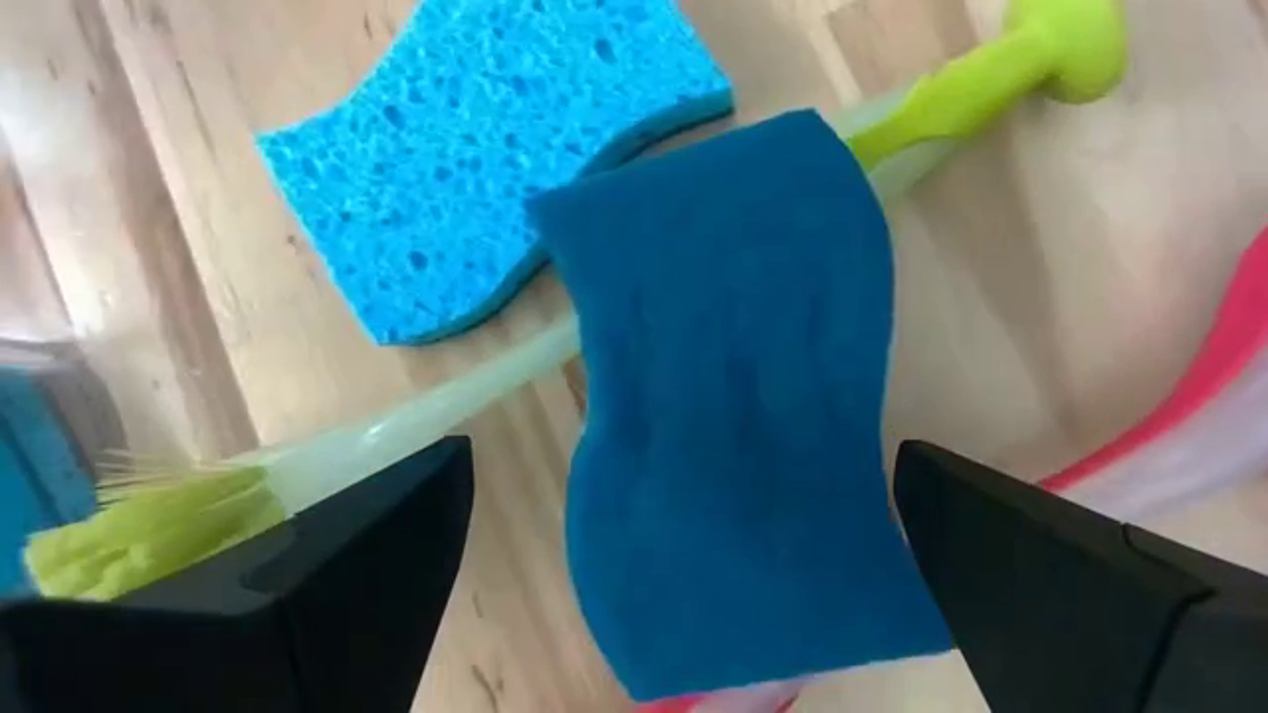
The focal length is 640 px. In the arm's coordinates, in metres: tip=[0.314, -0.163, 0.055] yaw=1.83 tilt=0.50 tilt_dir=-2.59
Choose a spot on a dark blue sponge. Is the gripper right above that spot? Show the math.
Dark blue sponge: at (743, 399)
Where the gripper would land: (702, 472)
Offset right in the picture ≈ 0.008 m
Offset up in the picture ≈ 0.013 m
Picture right, in the arm's axes = (cos(yaw), sin(yaw)) = (cos(1.83), sin(1.83)) = (-0.256, 0.967)
Picture up, in the arm's axes = (-sin(yaw), cos(yaw)) = (-0.967, -0.256)
Move = offset right * picture right + offset up * picture up = 0.008 * (-0.256, 0.967) + 0.013 * (-0.967, -0.256) = (-0.015, 0.004) m
Goal = tip + move = (0.314, -0.163) + (-0.015, 0.004) = (0.299, -0.159) m
Length of the move = sqrt((-0.015)^2 + 0.004^2) = 0.016 m
Lined up (within 0.02 m)? 0.016 < 0.02, so yes
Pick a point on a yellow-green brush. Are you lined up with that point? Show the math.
Yellow-green brush: at (458, 405)
Where the gripper would land: (702, 472)
Offset right in the picture ≈ -0.060 m
Offset up in the picture ≈ 0.015 m
Picture right, in the arm's axes = (cos(yaw), sin(yaw)) = (cos(1.83), sin(1.83)) = (-0.256, 0.967)
Picture up, in the arm's axes = (-sin(yaw), cos(yaw)) = (-0.967, -0.256)
Move = offset right * picture right + offset up * picture up = -0.060 * (-0.256, 0.967) + 0.015 * (-0.967, -0.256) = (0.001, -0.062) m
Goal = tip + move = (0.314, -0.163) + (0.001, -0.062) = (0.315, -0.225) m
Length of the move = sqrt(0.001^2 + (-0.062)^2) = 0.062 m
Lined up (within 0.02 m)? 0.062 >= 0.02, so no
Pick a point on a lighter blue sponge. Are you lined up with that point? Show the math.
Lighter blue sponge: at (498, 139)
Where the gripper would land: (702, 472)
Offset right in the picture ≈ -0.047 m
Offset up in the picture ≈ 0.076 m
Picture right, in the arm's axes = (cos(yaw), sin(yaw)) = (cos(1.83), sin(1.83)) = (-0.256, 0.967)
Picture up, in the arm's axes = (-sin(yaw), cos(yaw)) = (-0.967, -0.256)
Move = offset right * picture right + offset up * picture up = -0.047 * (-0.256, 0.967) + 0.076 * (-0.967, -0.256) = (-0.061, -0.065) m
Goal = tip + move = (0.314, -0.163) + (-0.061, -0.065) = (0.253, -0.228) m
Length of the move = sqrt((-0.061)^2 + (-0.065)^2) = 0.089 m
Lined up (within 0.02 m)? 0.089 >= 0.02, so no
